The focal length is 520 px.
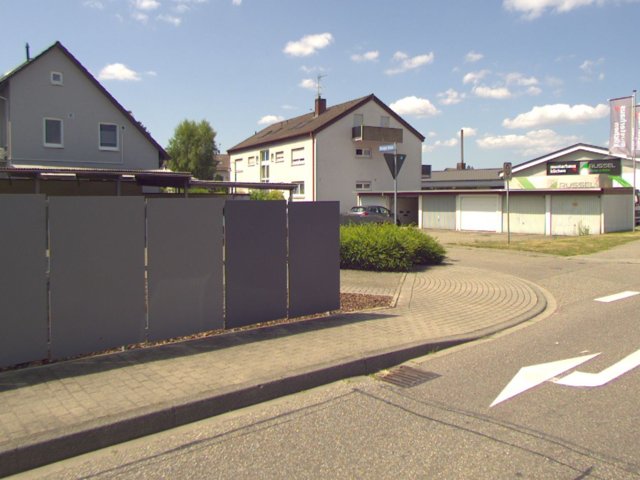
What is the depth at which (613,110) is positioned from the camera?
27.4 meters

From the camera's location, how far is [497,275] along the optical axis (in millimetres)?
11526

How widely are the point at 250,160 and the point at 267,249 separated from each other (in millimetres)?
48725

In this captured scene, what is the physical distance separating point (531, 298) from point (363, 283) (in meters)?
2.89

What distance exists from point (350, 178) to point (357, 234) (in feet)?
101

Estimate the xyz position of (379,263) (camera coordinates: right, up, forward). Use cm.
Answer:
(138, -50, 1210)

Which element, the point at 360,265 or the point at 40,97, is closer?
the point at 360,265

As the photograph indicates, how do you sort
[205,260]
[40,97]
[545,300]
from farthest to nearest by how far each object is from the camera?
[40,97] → [545,300] → [205,260]

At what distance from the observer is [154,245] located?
5.17 m

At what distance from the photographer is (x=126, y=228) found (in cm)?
496

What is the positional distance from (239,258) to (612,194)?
2642 cm

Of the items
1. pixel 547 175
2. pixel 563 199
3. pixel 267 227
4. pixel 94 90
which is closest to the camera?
pixel 267 227

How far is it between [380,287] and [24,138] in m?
22.1

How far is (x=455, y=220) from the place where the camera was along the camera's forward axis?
32649 millimetres

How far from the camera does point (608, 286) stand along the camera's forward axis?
10.3m

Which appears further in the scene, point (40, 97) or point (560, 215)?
point (560, 215)

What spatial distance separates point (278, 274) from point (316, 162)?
1402 inches

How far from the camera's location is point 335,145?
41947 mm

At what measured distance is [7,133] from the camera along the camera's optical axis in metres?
23.9

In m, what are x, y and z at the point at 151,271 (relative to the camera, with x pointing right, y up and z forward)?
(-1.69, -0.30, 5.16)

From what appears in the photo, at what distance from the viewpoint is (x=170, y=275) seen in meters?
5.30

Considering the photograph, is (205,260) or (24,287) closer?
(24,287)

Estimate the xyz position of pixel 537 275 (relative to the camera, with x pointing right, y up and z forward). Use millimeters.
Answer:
(4942, -747, 11890)
